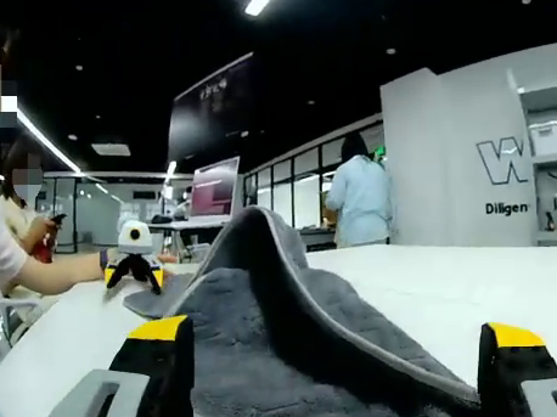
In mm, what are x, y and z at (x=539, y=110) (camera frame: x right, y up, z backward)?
(2238, 919, -1265)

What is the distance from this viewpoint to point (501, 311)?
209mm

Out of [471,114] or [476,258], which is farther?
[471,114]

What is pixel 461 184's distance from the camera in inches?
84.25

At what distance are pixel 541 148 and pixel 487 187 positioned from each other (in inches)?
35.61

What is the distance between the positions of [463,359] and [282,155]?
19.097ft

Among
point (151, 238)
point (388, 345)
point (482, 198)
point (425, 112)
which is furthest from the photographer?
point (425, 112)

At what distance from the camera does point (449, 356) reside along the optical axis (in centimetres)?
16.0

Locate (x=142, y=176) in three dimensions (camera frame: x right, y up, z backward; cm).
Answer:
(-330.2, 73.4, -557.8)

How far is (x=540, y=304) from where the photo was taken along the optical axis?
0.18m

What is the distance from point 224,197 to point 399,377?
920 millimetres

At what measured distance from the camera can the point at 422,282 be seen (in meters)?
0.42

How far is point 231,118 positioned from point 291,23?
195.1 centimetres

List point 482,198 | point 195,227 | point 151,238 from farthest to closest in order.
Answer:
point 482,198 > point 195,227 > point 151,238

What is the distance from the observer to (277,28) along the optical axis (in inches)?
86.32

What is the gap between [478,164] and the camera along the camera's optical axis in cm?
197.1

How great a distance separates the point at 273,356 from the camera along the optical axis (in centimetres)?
19.5

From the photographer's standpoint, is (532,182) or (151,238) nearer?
(151,238)

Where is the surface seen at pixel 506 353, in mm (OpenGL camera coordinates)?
(74, -51, -51)

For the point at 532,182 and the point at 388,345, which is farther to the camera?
the point at 532,182

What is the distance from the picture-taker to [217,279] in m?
0.27

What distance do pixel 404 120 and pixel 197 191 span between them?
8.196ft

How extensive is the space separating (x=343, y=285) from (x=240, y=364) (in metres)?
0.14
